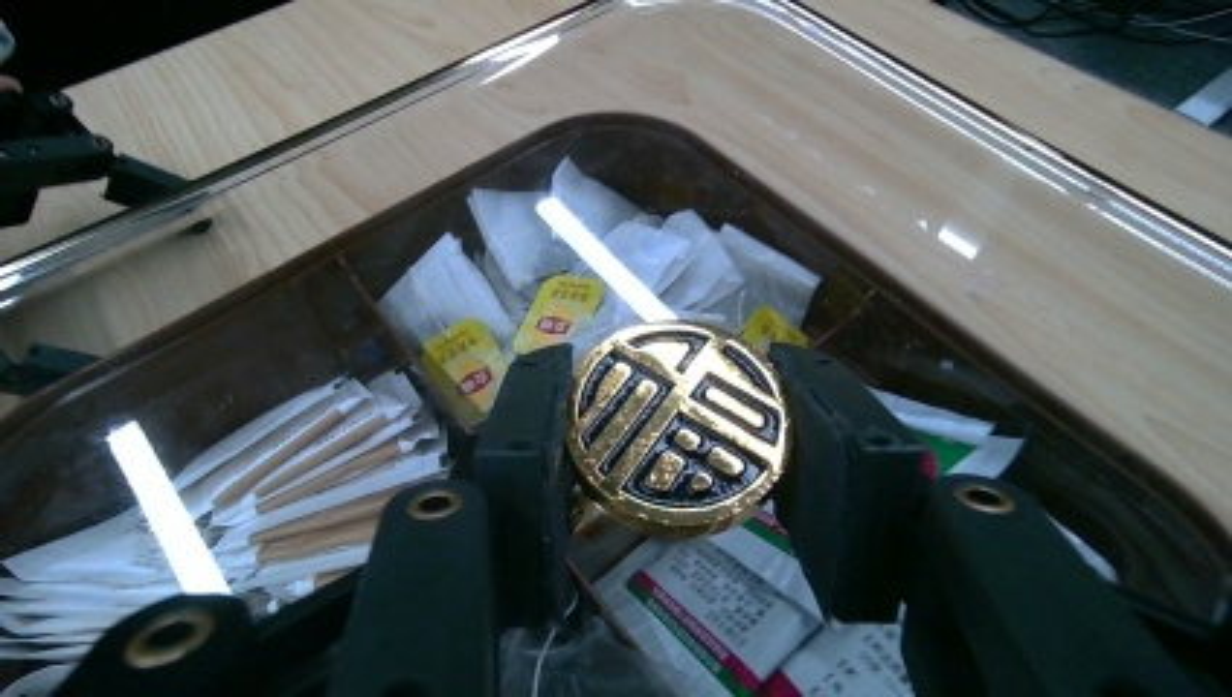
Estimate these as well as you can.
(1) What's the minimum gripper opening that fits around the round gold-and-black knob located at [675, 410]? Answer in centimetres. A rough figure will do. Number only.
Solution: 3
(2) What is the distance between the camera and the lid located at [902, 190]? Answer in centimetres. A rough figure will do. Number only.
Solution: 30
(3) Depth of the round gold-and-black knob located at [675, 410] from the viewer? Answer in centimetres. A rough figure will do. Number only.
Solution: 9
